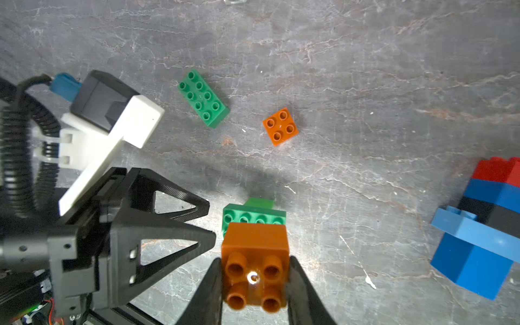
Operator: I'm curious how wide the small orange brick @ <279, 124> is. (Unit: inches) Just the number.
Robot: 1.2
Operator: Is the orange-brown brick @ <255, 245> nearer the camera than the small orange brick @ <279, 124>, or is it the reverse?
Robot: orange-brown brick
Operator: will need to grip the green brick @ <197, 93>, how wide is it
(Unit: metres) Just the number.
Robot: 0.031
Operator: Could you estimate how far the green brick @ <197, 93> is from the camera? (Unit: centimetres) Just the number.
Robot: 22.7
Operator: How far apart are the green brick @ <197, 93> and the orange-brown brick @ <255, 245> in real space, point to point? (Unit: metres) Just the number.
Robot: 0.198
